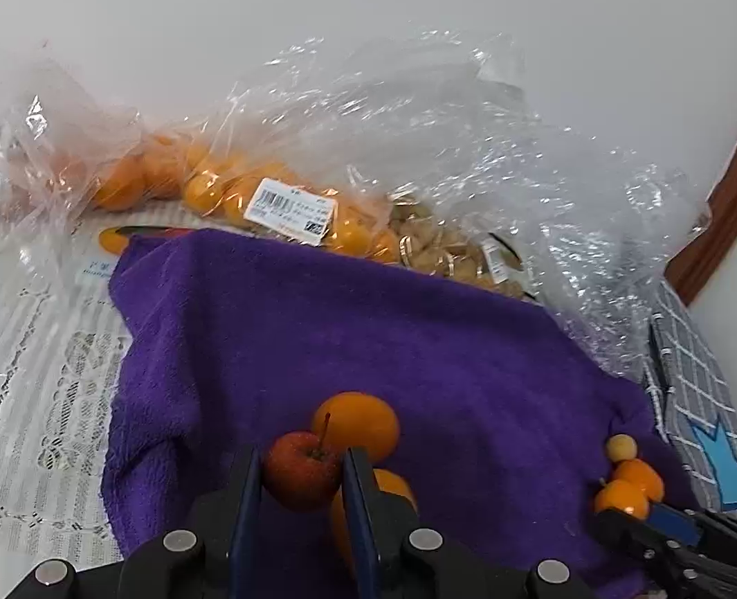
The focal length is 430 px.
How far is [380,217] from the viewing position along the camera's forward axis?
32.7cm

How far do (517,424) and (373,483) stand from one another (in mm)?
173

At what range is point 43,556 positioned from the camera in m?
0.089

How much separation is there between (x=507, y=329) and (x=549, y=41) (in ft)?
0.989

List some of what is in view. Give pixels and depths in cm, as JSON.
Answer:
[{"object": "small red apple-like fruit", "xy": [302, 469], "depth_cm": 10.7}, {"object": "purple towel", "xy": [376, 342], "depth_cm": 24.6}]

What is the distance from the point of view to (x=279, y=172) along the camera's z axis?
30.6 centimetres

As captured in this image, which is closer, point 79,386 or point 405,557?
point 405,557

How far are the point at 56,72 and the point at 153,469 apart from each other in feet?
0.805

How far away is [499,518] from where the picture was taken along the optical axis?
18.0cm

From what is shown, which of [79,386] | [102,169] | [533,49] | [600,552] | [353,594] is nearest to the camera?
[353,594]

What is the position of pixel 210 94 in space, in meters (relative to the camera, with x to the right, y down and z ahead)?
(-0.126, -0.178, 0.315)

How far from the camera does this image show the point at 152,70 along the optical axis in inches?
11.49

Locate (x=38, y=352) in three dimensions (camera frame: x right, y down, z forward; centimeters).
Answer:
(-14.6, 2.0, 14.8)

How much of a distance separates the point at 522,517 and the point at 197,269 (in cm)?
20.1

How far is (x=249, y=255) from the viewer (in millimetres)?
216

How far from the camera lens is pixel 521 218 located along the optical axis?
1.102 ft

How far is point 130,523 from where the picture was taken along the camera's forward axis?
93mm

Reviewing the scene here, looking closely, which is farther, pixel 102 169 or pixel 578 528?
pixel 102 169
